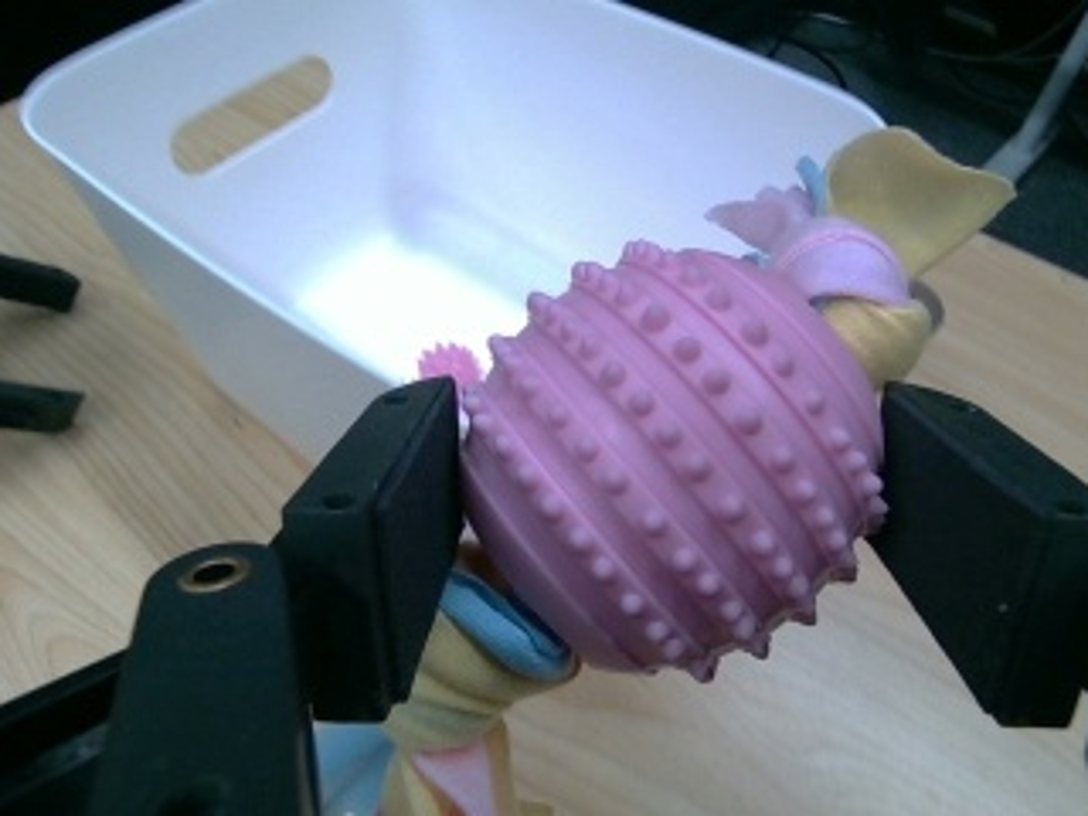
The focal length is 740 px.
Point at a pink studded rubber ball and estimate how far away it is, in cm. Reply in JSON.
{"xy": [674, 447], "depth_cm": 8.2}
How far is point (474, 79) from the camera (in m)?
0.351
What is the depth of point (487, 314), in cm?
38.1
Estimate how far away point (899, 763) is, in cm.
26.6
